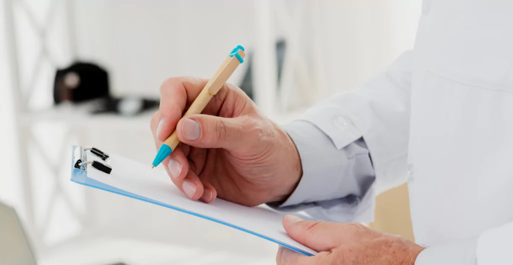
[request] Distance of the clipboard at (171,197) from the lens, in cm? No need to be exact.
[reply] 70 centimeters
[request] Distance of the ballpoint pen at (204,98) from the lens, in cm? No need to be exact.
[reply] 76 centimeters
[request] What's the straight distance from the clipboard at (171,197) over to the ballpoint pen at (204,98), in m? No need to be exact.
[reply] 0.11 meters
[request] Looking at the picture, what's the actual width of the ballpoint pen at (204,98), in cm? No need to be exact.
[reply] 1 centimeter
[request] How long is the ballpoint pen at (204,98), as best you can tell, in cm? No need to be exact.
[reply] 14 centimeters
